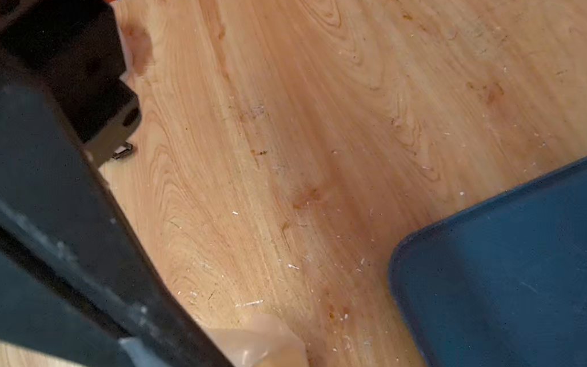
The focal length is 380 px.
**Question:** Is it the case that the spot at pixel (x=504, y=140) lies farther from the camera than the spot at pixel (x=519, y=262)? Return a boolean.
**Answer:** True

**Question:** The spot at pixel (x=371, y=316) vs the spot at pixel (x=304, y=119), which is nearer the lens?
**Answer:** The spot at pixel (x=371, y=316).

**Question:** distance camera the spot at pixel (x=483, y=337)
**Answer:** About 26.4 centimeters.

